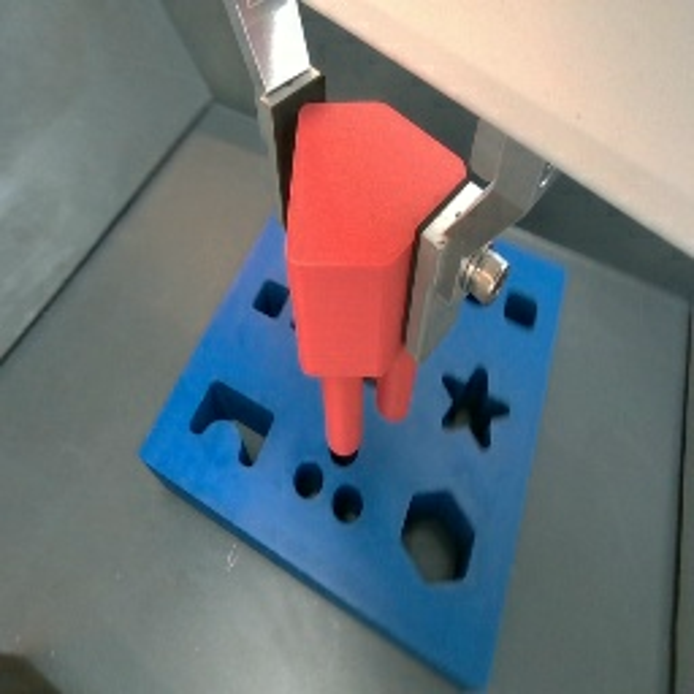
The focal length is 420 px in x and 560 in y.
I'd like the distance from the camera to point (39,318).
0.380 meters
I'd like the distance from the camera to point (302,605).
0.279 meters
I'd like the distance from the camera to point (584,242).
0.380 meters
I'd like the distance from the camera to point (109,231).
0.420 meters
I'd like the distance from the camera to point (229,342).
0.304 meters
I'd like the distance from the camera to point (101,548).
0.298 meters
